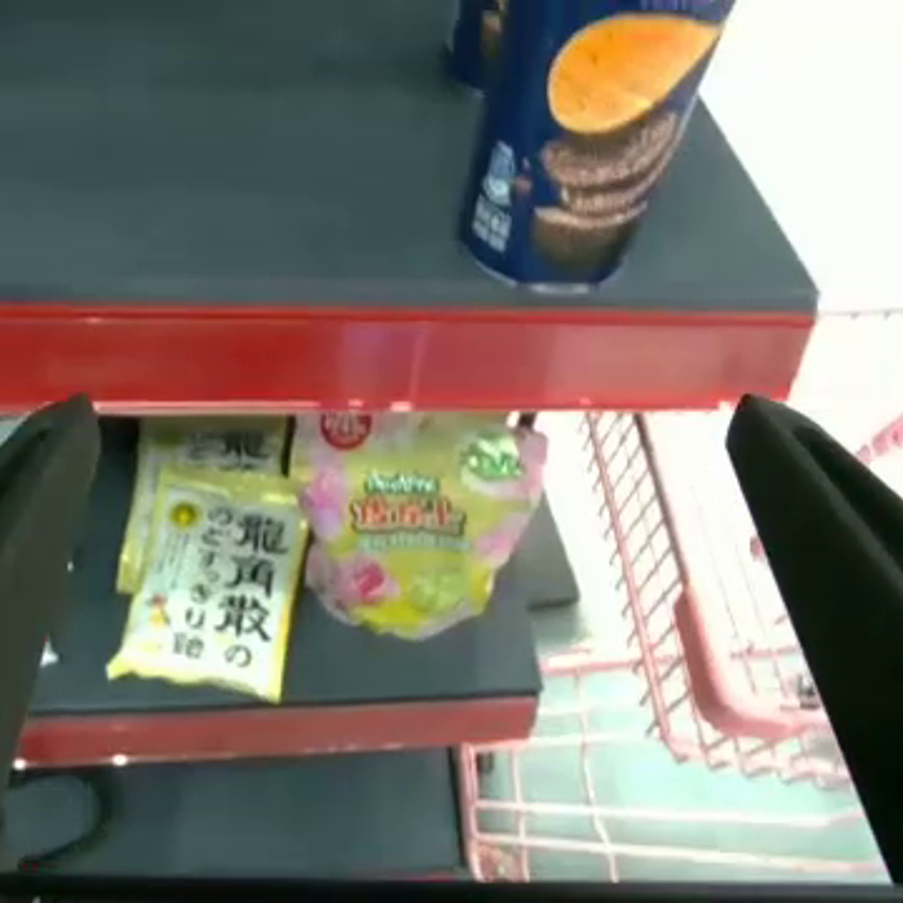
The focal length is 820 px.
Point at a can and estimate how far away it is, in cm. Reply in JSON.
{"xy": [603, 58], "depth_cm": 23.5}
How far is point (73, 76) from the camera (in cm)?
37.5
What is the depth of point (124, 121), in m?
0.353
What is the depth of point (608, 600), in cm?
134.7
